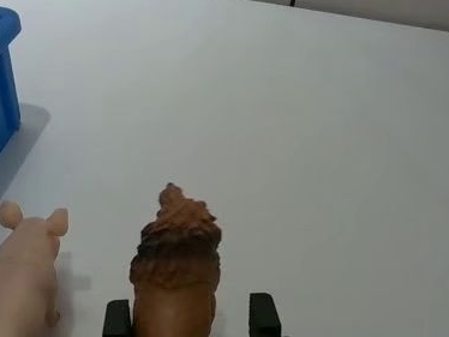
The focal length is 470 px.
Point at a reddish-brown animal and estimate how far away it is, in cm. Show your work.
Position in the image: (177, 266)
Edge pixels: (134, 300), (215, 303)
Apparent size = √((215 − 134)² + (303 − 300)²) = 81 px
Physical size ≈ 2.8 cm
Distance from the camera = focal length × physical size ÷ apparent size = 470 × 2.8 ÷ 81 = 16.2 cm
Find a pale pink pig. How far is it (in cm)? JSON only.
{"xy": [5, 325], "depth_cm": 15.7}
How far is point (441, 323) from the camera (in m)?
0.22
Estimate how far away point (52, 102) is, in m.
0.33
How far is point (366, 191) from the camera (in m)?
0.28
